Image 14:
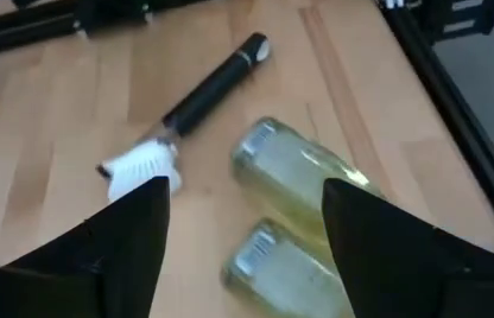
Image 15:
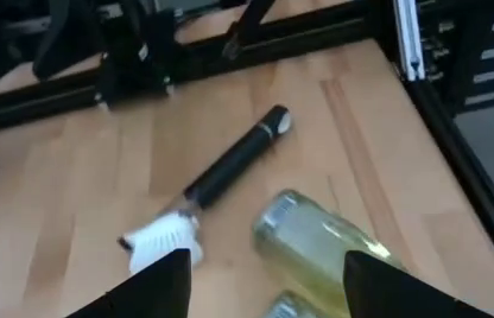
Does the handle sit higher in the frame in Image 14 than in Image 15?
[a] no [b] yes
b
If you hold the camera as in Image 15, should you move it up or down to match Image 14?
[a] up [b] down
b
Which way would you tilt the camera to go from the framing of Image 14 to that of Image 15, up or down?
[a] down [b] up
b
